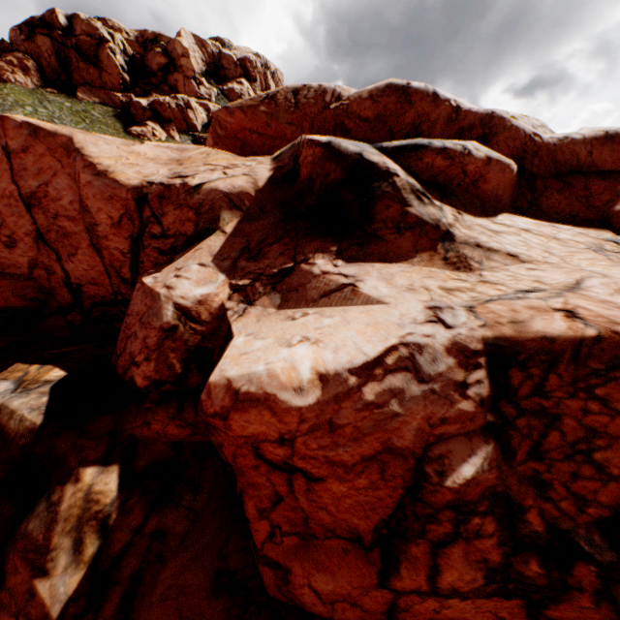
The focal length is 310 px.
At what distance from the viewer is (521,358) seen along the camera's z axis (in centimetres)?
727

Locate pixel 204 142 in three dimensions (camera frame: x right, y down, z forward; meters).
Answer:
(-18.83, -29.93, 55.53)

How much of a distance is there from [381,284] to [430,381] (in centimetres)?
423

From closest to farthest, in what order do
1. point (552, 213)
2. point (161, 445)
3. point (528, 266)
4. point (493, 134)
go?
point (161, 445)
point (528, 266)
point (552, 213)
point (493, 134)

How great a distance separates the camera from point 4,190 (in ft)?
52.5

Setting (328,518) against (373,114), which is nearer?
(328,518)

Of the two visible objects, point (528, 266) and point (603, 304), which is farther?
point (528, 266)

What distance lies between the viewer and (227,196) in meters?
13.7

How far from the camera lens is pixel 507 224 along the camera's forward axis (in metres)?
13.7

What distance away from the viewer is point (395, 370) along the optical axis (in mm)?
7078

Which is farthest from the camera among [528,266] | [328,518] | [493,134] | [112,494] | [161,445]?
[493,134]

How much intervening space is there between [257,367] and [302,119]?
18754mm

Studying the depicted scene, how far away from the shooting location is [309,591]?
7.48 metres

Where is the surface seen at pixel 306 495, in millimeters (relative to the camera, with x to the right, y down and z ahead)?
(-83, 4547, 7598)

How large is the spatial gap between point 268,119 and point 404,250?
15.1m

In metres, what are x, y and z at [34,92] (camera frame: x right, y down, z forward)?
(-40.20, -31.72, 45.22)

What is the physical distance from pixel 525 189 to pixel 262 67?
3255 inches

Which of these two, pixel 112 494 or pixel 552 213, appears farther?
pixel 552 213

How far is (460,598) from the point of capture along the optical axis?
6.55 metres

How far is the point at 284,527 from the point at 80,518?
536 cm

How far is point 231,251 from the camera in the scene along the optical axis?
41.8ft

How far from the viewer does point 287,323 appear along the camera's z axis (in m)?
10.1

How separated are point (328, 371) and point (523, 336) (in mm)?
4784
